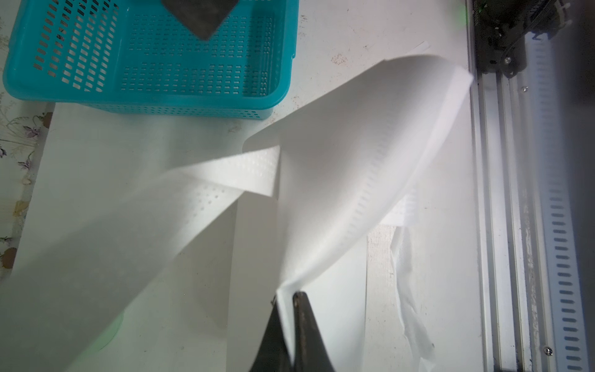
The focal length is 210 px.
- Estimate the distance that separates the spot at pixel (437, 288) and the spot at pixel (472, 30).
1: 40.4 centimetres
2: 69.9 centimetres
- 1
- For this image, determine the depth of the spot at pixel (61, 92).
1: 15.8 centimetres
2: 24.9 centimetres
- 2
- Given the spot at pixel (316, 20) and the spot at pixel (437, 288), return the one closer to the camera.
1: the spot at pixel (316, 20)
2: the spot at pixel (437, 288)
- 2
- What is the range offset of the spot at pixel (377, 238) behind the spot at pixel (312, 323)?
1: 24.0 centimetres
2: 35.6 centimetres
- 1
- The spot at pixel (312, 323) is how far from the spot at pixel (316, 20)?
1: 20.4 centimetres
2: 92.8 centimetres
3: 9.6 centimetres
4: 43.5 centimetres
- 4
- What's the length of the vector from the spot at pixel (61, 92) to the spot at pixel (406, 21)?
1: 51.6 centimetres
2: 95.4 centimetres
3: 27.9 centimetres
4: 176.4 centimetres
- 1
- Along the viewing direction, how far away is the spot at pixel (406, 21)?
1: 36.5 centimetres
2: 20.1 centimetres
- 1
